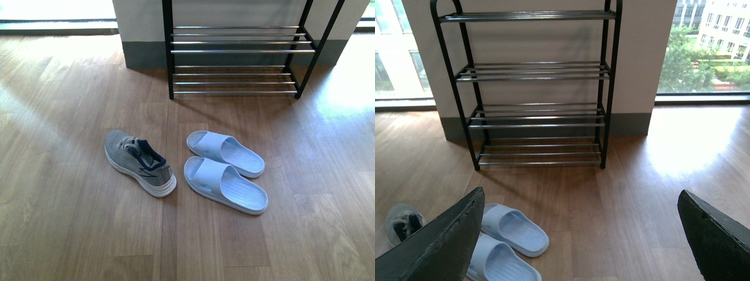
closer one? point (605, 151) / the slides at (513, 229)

the slides at (513, 229)

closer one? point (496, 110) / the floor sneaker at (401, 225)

the floor sneaker at (401, 225)

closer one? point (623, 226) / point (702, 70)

point (623, 226)

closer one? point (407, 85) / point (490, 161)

point (490, 161)

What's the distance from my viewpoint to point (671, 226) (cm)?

67.9 centimeters

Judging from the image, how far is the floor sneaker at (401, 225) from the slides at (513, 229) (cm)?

29.9 centimeters

